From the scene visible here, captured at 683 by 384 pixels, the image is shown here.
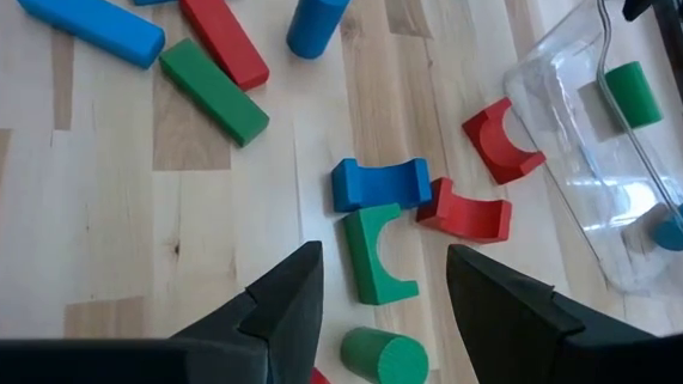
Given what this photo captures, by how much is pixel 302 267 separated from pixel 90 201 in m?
0.192

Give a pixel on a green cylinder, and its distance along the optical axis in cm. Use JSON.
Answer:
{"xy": [384, 360], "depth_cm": 19.4}

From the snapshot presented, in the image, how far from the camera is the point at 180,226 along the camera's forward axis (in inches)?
9.30

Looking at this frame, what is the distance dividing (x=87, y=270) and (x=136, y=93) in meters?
0.110

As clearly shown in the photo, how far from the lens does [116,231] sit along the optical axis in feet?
0.740

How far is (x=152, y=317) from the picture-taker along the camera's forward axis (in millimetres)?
221

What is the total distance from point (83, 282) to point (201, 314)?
65 mm

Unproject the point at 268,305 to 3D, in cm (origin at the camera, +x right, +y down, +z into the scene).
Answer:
(-1.3, 2.0, 7.0)

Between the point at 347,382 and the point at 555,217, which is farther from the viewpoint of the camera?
the point at 555,217

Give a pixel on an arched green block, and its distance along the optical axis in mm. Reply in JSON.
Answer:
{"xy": [366, 260], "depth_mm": 242}

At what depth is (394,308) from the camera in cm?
26.5

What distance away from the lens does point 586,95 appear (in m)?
0.375

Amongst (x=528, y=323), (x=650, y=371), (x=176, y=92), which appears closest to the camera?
(x=650, y=371)

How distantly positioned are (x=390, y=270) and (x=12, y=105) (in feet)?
0.819

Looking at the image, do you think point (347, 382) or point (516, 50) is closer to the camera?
point (347, 382)

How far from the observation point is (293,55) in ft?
0.940

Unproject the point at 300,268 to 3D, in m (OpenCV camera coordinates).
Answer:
(-0.009, 0.017, 0.087)

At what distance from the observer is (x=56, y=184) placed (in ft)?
0.729

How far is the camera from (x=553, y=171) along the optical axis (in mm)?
338
